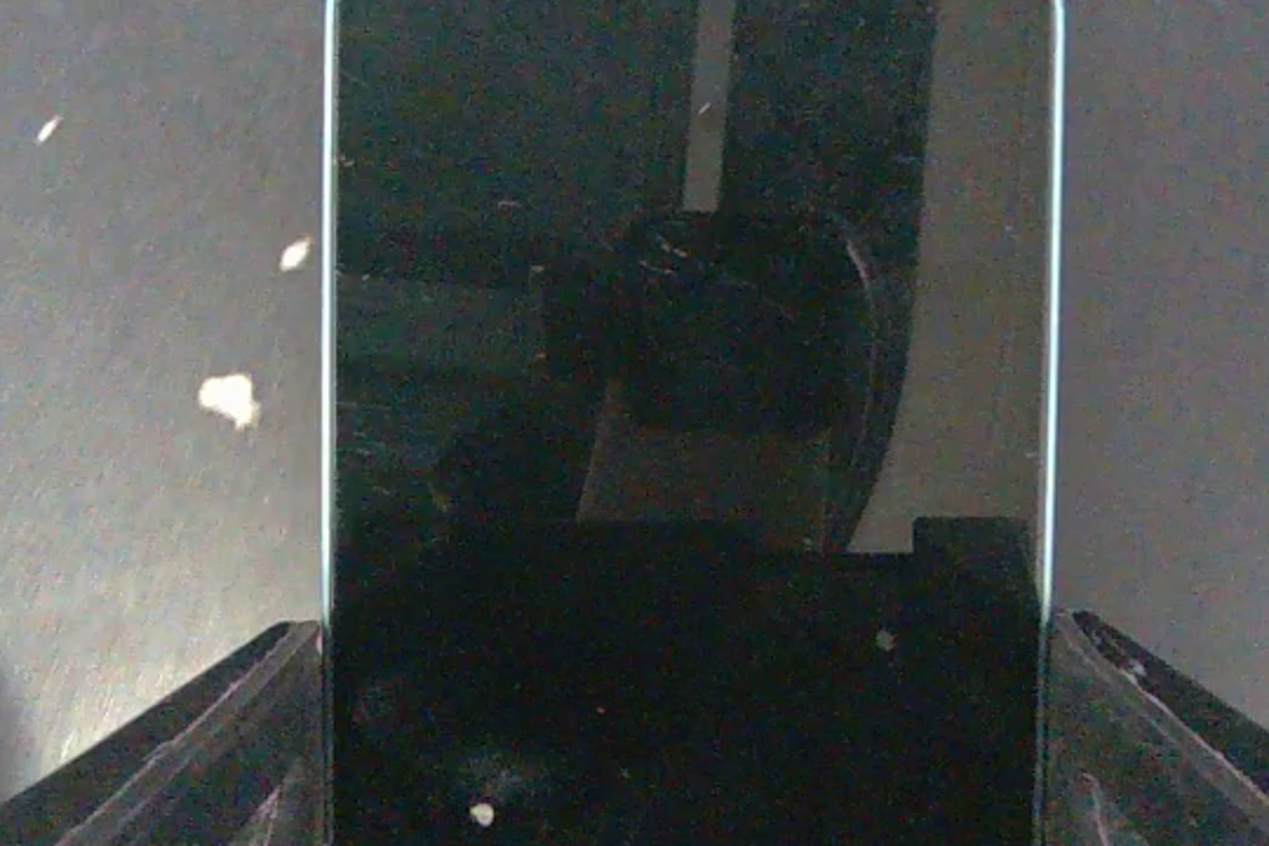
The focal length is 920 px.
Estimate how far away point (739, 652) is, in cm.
8.8
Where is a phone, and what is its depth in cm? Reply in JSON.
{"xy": [692, 156], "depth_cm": 8.9}
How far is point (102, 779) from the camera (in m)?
0.061
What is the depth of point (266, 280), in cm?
10.4
